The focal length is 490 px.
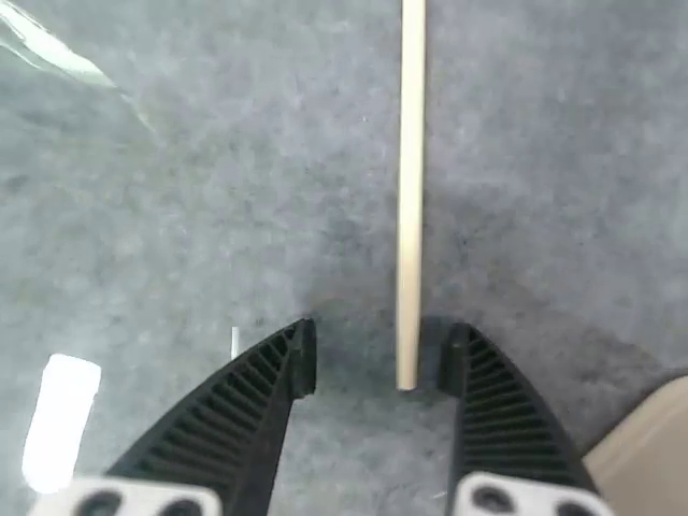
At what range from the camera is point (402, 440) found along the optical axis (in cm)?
13.1

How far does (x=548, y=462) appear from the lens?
0.270 ft

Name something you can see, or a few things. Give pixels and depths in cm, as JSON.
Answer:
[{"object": "single chopstick", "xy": [410, 162], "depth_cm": 12.5}]

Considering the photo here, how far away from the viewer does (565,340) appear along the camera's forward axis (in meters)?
0.130

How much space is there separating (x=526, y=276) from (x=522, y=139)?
1.42 inches

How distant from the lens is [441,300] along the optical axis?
130 millimetres

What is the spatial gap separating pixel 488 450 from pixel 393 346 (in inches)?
1.87

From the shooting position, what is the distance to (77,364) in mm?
127

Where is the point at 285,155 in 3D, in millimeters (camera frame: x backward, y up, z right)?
(-127, 25, -14)

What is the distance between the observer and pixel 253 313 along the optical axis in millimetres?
129

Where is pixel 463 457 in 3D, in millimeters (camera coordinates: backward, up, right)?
(-83, -35, 21)

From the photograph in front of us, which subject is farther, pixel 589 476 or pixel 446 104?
pixel 446 104

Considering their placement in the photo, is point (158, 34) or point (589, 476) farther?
point (158, 34)

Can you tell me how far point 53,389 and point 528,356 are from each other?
0.125m

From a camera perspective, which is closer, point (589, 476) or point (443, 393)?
point (589, 476)

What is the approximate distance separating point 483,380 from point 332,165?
6.4 cm

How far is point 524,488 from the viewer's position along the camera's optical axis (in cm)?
7.4

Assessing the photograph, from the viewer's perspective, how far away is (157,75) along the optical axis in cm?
12.6
